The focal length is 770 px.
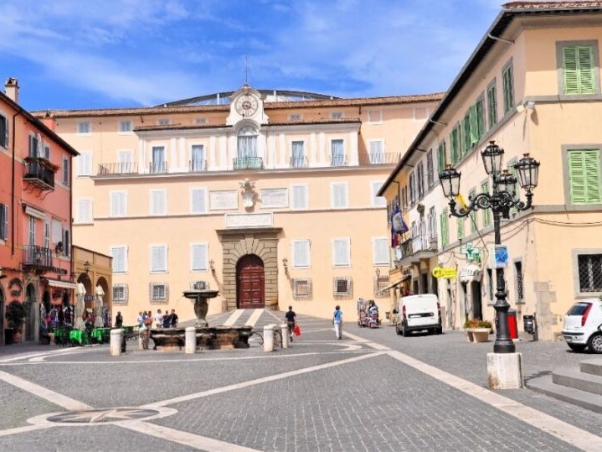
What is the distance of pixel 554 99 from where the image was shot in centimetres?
2343

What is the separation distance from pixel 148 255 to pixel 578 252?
36775 millimetres

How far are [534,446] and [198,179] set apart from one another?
49.1 metres

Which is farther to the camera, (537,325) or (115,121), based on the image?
(115,121)

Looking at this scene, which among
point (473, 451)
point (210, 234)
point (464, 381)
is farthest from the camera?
point (210, 234)

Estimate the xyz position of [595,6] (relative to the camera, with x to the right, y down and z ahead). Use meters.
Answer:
(8.78, -6.54, 22.96)

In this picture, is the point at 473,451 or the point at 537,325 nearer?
the point at 473,451

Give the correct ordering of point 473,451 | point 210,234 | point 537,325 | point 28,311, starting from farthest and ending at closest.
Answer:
1. point 210,234
2. point 28,311
3. point 537,325
4. point 473,451

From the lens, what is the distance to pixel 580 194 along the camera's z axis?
2330 centimetres

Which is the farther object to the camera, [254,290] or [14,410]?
[254,290]

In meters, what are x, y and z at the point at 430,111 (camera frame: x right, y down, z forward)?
(9.72, -8.53, 57.65)

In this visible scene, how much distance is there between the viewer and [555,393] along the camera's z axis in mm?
10885

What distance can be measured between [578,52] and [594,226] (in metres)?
5.35

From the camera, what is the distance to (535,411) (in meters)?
9.63

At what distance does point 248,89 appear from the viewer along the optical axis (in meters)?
56.7

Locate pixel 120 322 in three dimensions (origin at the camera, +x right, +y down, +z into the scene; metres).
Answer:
(-9.74, 5.18, 41.41)

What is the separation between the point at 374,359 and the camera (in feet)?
63.1

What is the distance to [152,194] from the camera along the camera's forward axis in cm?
5528

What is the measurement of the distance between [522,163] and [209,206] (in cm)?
4178

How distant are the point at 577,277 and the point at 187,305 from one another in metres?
35.0

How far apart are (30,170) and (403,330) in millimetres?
17606

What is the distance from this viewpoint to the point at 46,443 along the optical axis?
808cm

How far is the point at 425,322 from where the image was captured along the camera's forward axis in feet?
102
